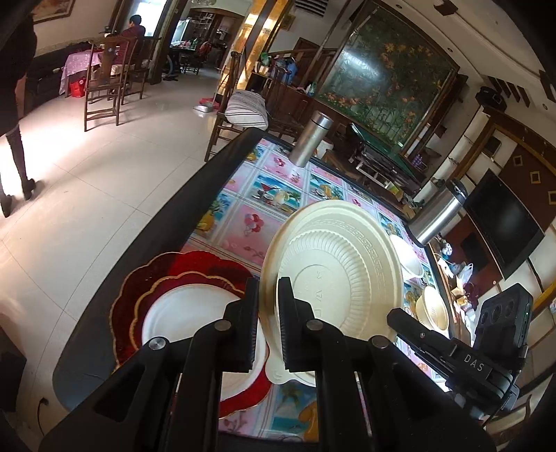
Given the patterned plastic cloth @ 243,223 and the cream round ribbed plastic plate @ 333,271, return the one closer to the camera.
The cream round ribbed plastic plate sits closer.

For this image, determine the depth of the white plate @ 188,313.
189 mm from the camera.

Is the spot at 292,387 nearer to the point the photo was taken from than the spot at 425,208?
yes

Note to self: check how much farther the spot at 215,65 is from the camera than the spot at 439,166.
Around 2289 mm deeper.

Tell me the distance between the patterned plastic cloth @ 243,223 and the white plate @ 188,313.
Somewhere around 237 mm.

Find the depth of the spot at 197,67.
4158 mm from the camera.

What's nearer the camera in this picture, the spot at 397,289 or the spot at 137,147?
It's the spot at 397,289.

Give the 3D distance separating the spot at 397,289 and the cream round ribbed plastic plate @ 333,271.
67 mm

